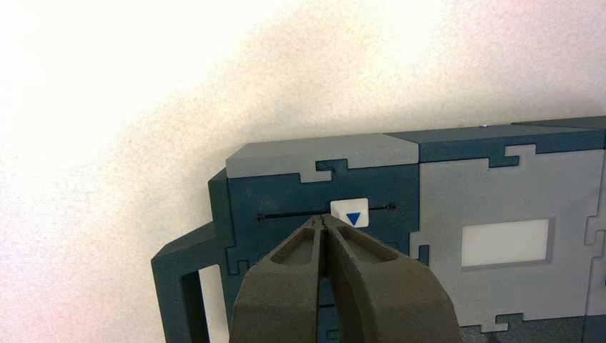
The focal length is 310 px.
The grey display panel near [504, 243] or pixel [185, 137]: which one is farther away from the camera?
Pixel [185, 137]
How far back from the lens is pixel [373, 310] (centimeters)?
7.0 cm
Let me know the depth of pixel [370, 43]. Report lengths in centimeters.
22.8 cm
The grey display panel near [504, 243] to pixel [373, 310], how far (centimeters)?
13.9 cm
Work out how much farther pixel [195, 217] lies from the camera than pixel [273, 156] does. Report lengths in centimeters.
9.5 cm
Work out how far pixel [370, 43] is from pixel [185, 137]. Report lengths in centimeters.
15.6 cm
